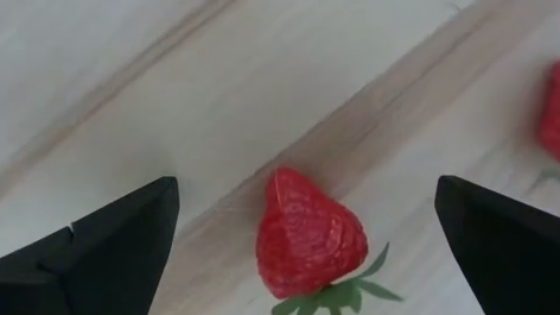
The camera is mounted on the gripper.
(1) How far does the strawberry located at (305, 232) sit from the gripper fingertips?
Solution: 0.014 m
